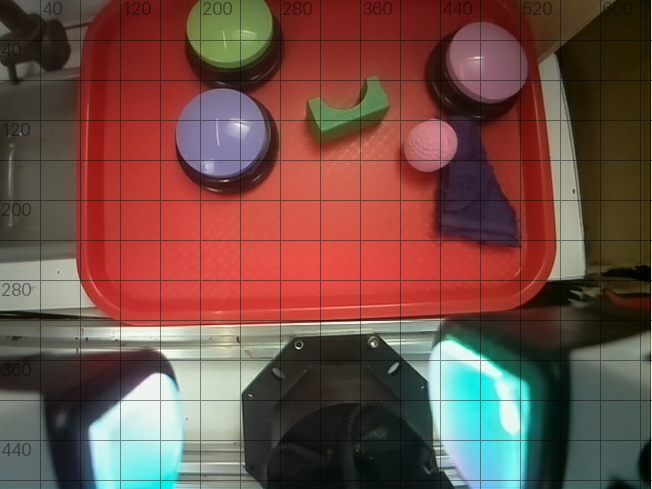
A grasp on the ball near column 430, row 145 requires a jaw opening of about 4.2 centimeters.
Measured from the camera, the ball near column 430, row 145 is 26.2 centimeters away.
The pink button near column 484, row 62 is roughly 7.0 centimeters across.
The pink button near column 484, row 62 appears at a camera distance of 26.1 centimeters.
